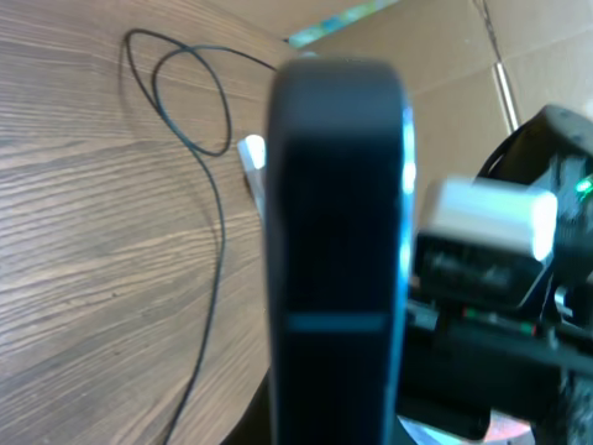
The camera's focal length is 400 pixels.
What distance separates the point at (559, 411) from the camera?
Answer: Looks like 134 millimeters.
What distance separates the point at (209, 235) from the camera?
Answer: Looks like 574 millimeters.
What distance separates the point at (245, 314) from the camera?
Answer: Looks like 597 millimeters.
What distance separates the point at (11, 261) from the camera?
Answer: Looks like 354 millimeters.
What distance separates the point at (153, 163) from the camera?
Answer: Looks like 518 millimeters.
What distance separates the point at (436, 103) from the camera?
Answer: Looks like 924 millimeters.
